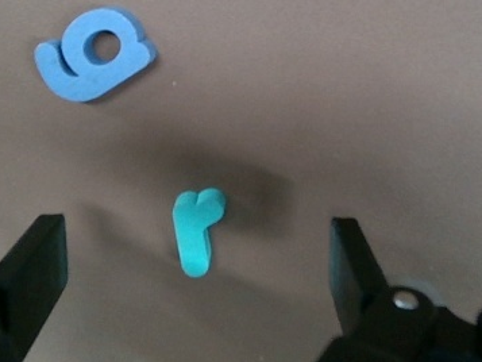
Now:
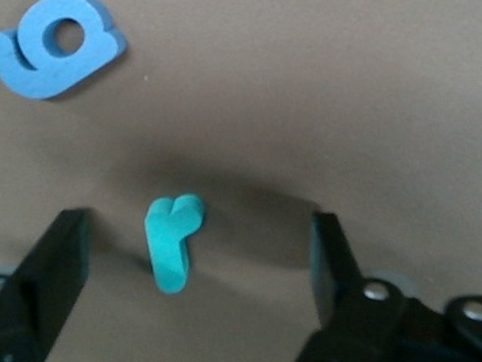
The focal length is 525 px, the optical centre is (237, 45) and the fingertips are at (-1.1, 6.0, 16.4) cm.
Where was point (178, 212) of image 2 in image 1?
[202, 204]
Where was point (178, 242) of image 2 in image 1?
[202, 231]
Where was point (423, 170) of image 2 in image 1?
[423, 168]
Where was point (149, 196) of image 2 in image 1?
[176, 189]
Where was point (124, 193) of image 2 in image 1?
[154, 186]
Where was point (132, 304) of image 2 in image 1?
[160, 287]
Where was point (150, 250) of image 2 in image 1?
[177, 238]
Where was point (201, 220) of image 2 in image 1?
[222, 211]
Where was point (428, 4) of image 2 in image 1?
[427, 18]
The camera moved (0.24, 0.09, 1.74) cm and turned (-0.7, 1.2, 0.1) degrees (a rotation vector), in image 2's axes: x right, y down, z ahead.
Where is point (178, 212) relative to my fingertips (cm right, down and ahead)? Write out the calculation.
Same point in image 1: (202, 204)
Lens distortion: small
Corrected for the turn = (202, 204) rotated by (0.7, -1.2, -0.1) degrees = (191, 197)
Shift in y = 197 − 212 = -15 px
Pixels from centre = 197 − 45 = 152 px
Depth = (focal length × move down − pixels from centre × move ahead) ÷ shift = (525 × 0.09 − 152 × 1.74) ÷ (-15) = (47.25 − 264.48) ÷ (-15) = -217.23 ÷ (-15) = 14.5 cm
Right of the camera = (x − centre x) × depth ÷ focal length = (178 − 237) × 14.5 ÷ 525 = -1.6 cm
Down from the camera = (y − centre y) × depth ÷ focal length = (212 − 45) × 14.5 ÷ 525 = 4.6 cm
From the fingertips = (right, down, depth) − fingertips = (-1.6, 4.6, 14.5) − (-1.1, 6.0, 16.4) = (-0.5, -1.4, -1.9) cm
Between the fingers? maybe
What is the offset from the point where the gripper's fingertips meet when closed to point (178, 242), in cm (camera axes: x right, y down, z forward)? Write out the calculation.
Same point in image 1: (202, 231)
Lens distortion: small
Corrected for the turn = (202, 231) rotated by (0.7, -1.2, -0.1) degrees = (191, 224)
Shift in y = 224 − 242 = -18 px
Pixels from centre = 224 − 45 = 179 px
Depth = (focal length × move down − pixels from centre × move ahead) ÷ shift = (525 × 0.09 − 179 × 1.74) ÷ (-18) = (47.25 − 311.46) ÷ (-18) = -264.21 ÷ (-18) = 14.7 cm
Right of the camera = (x − centre x) × depth ÷ focal length = (178 − 237) × 14.7 ÷ 525 = -1.7 cm
Down from the camera = (y − centre y) × depth ÷ focal length = (242 − 45) × 14.7 ÷ 525 = 5.5 cm
From the fingertips = (right, down, depth) − fingertips = (-1.7, 5.5, 14.7) − (-1.1, 6.0, 16.4) = (-0.6, -0.5, -1.7) cm
Between the fingers? yes
